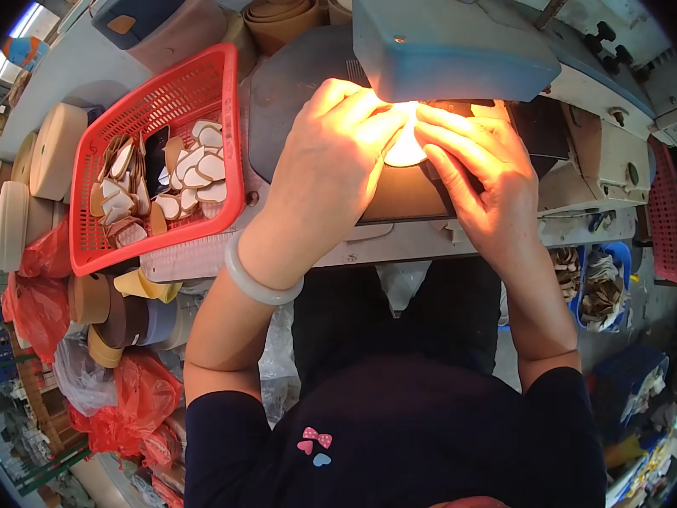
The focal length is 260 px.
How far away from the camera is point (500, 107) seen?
19.4 centimetres

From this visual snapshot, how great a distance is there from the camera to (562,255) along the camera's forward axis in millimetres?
811

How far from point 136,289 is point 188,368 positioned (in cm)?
48.2

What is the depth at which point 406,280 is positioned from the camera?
111.2 centimetres

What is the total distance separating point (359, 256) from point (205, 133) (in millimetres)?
335

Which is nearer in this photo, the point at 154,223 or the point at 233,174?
the point at 233,174

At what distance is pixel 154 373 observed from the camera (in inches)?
26.11

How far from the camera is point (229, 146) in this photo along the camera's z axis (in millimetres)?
265

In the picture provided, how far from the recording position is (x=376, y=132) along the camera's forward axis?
151mm

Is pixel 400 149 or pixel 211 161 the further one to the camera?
pixel 211 161

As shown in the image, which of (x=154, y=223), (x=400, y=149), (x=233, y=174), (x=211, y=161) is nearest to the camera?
(x=400, y=149)

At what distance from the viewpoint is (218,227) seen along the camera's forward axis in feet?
0.859

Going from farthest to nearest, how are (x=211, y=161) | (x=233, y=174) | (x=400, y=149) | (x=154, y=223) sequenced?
1. (x=154, y=223)
2. (x=211, y=161)
3. (x=233, y=174)
4. (x=400, y=149)

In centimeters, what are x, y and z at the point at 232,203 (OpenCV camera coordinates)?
(-11.5, -5.5, 26.4)

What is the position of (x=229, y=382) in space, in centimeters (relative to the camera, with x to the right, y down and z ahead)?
(-11.8, 13.7, 23.8)

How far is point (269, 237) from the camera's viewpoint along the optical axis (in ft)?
0.534

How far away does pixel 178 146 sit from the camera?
14.96 inches

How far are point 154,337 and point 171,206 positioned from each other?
0.551 metres

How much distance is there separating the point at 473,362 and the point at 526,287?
272 mm

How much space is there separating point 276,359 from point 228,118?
0.766 metres

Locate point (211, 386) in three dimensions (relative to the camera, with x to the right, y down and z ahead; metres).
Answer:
(-0.134, 0.137, 0.225)

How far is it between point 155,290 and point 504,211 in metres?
0.715
